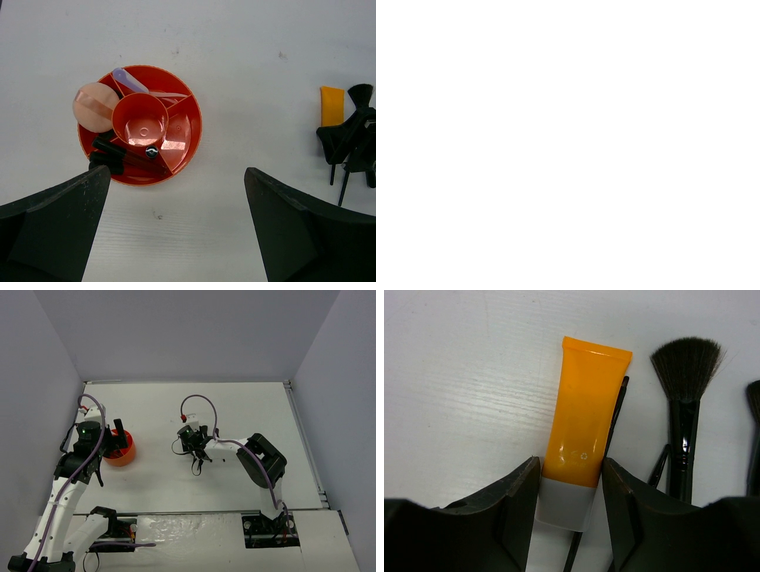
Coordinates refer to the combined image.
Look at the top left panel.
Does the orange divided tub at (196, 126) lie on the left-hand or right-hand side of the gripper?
right

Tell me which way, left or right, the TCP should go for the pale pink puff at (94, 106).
left

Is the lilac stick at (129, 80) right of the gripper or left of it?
left

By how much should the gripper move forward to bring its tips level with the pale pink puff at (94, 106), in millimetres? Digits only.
118

